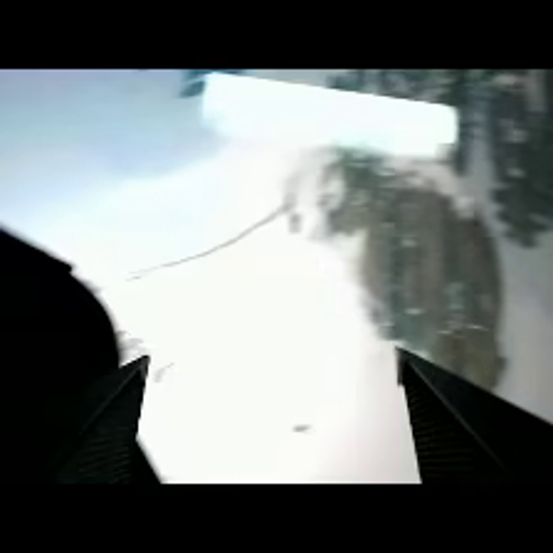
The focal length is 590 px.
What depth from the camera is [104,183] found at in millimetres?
370

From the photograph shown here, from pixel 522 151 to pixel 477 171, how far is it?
0.126 feet

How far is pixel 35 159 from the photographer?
1.189 ft

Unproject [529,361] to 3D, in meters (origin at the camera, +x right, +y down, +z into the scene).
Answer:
(0.191, 0.053, 0.418)

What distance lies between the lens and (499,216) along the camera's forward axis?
1.373 feet

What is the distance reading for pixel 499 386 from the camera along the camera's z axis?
0.41 m

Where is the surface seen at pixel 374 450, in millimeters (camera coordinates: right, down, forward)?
(78, 111, 398)

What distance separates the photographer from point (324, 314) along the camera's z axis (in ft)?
1.29

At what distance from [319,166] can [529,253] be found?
164 mm

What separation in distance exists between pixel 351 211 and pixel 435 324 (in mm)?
97

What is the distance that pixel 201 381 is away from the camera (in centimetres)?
37.8

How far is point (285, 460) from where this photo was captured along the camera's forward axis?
0.39 meters

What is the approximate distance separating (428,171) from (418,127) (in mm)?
31

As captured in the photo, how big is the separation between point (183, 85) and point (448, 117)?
0.603 feet

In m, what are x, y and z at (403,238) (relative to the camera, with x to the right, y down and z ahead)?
(0.100, -0.033, 0.405)

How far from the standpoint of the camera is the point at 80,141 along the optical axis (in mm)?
369

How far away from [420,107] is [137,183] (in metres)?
0.20

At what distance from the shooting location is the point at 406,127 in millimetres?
408
